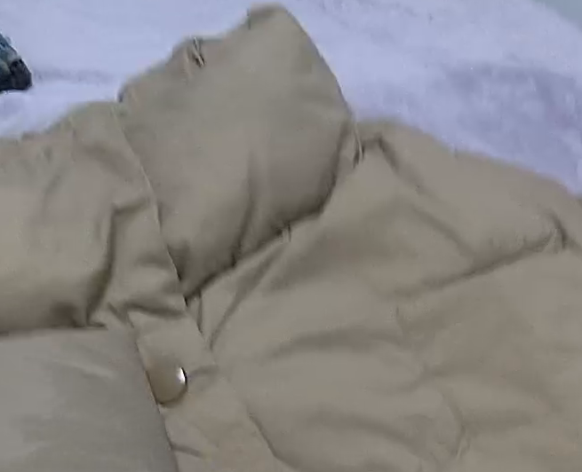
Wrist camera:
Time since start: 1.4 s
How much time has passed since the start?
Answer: 1.4 s
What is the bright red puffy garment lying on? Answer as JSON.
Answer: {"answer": "a pale lilac cloth surface", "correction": "the garment is tan, not bright red"}
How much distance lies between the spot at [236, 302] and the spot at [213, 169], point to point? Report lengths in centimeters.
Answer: 5.2
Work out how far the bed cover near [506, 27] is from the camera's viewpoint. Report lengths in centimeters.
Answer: 55.6
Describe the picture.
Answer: A tan padded jacket with a round metallic snap lies on a pale lilac cloth surface, with a small dark object at the left edge.
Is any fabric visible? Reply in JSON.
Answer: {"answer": "yes"}
